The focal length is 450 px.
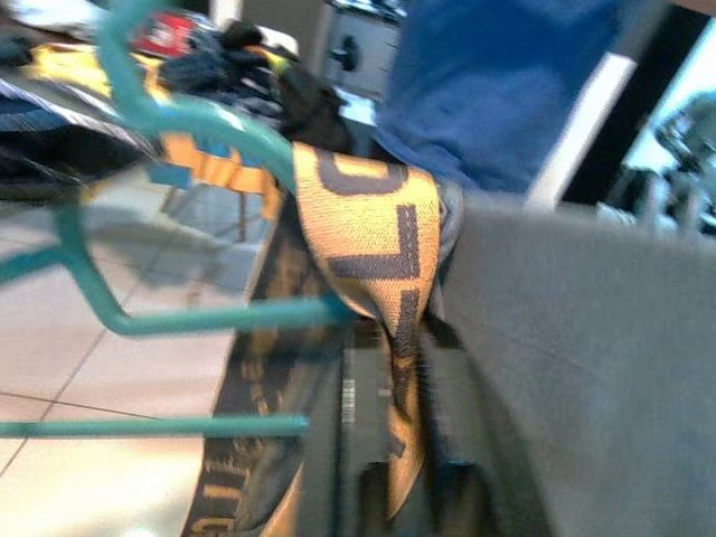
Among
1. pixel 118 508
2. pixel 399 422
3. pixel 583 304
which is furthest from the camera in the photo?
pixel 118 508

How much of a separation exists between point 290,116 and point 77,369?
0.77 m

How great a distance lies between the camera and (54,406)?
38.64 inches

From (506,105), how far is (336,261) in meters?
0.56

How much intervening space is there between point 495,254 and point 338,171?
0.159 ft

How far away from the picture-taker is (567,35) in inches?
20.96

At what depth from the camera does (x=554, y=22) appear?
1.724 feet

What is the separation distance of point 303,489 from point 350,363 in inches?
0.94

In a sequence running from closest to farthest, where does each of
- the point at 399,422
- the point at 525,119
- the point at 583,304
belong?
the point at 399,422
the point at 583,304
the point at 525,119

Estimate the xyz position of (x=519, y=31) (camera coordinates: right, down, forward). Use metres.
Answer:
(0.195, -0.278, 0.537)

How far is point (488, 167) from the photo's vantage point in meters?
0.61

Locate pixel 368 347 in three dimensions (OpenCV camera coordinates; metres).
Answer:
(0.002, 0.016, 0.088)

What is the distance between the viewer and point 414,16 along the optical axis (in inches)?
23.85

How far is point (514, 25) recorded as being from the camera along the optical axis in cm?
53.5

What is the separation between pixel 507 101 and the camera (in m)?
0.57

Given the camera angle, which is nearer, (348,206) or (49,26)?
(348,206)

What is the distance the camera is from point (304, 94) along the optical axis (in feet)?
2.94

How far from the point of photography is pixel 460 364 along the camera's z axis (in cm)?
8.3

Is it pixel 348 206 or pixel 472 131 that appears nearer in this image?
pixel 348 206

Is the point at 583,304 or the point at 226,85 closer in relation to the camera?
the point at 583,304

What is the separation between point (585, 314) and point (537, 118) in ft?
1.78

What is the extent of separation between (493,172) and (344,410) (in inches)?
23.51

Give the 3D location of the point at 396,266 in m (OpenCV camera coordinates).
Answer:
(0.008, 0.000, 0.092)
